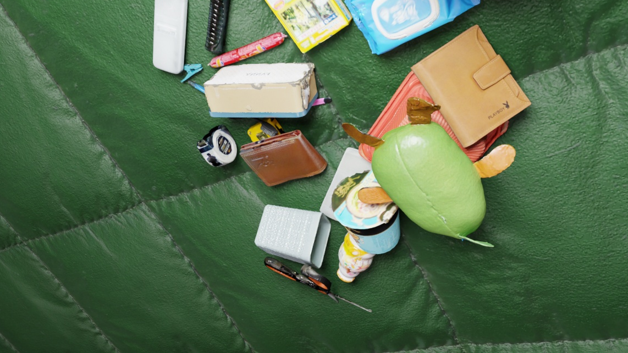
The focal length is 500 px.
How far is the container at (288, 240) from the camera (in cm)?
92.0
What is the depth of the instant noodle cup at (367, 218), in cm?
83.2
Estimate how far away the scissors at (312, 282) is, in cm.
95.9
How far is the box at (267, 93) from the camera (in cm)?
79.9
